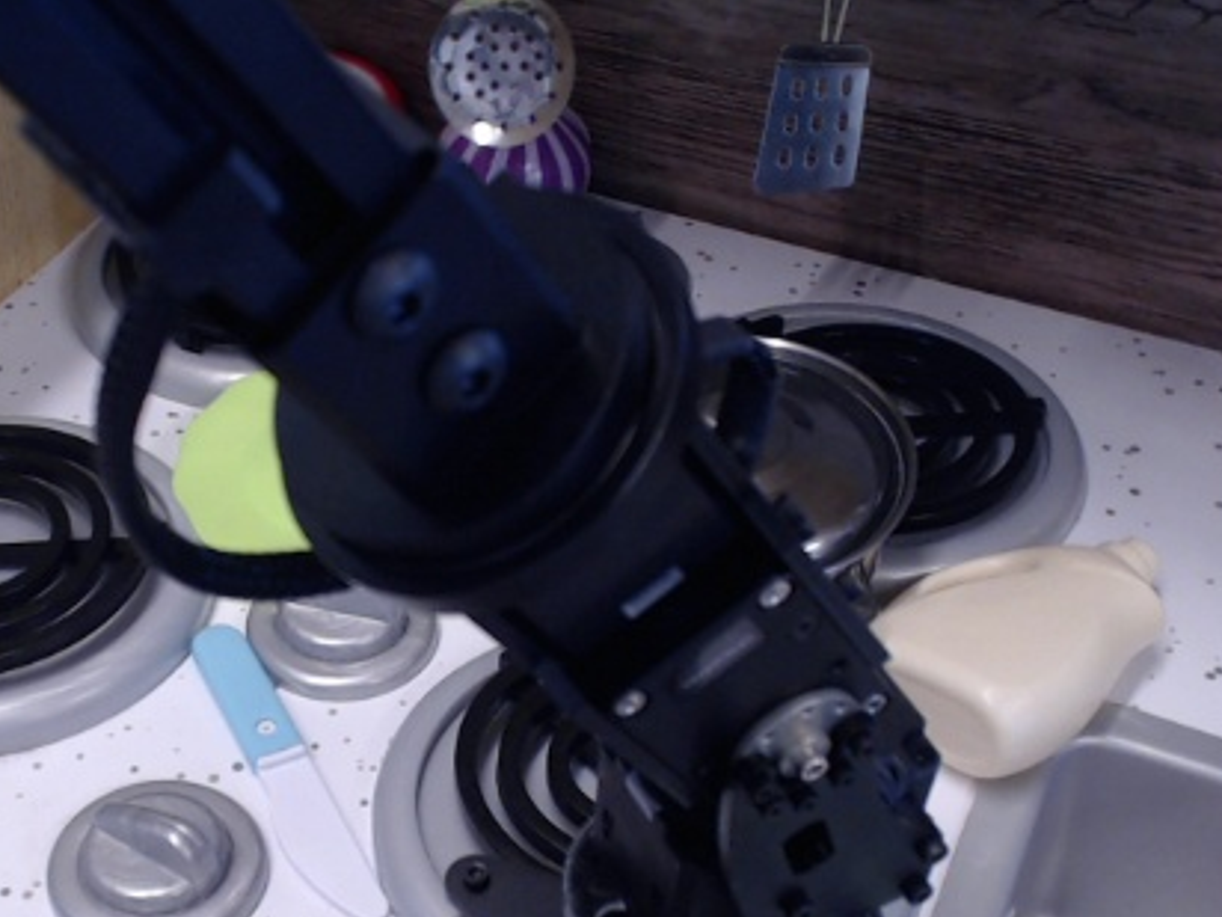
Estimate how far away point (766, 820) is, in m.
0.247
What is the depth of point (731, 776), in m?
0.236
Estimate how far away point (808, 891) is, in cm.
27.0
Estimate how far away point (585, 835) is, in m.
0.307
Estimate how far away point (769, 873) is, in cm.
26.0
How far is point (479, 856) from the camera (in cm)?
35.8
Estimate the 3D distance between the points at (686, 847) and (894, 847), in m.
0.033
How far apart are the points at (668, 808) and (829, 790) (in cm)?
2.8
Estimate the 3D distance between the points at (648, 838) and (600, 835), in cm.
2.2
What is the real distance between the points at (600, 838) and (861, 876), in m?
0.044
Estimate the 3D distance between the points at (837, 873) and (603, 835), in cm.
4.1
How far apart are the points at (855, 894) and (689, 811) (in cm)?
3.2
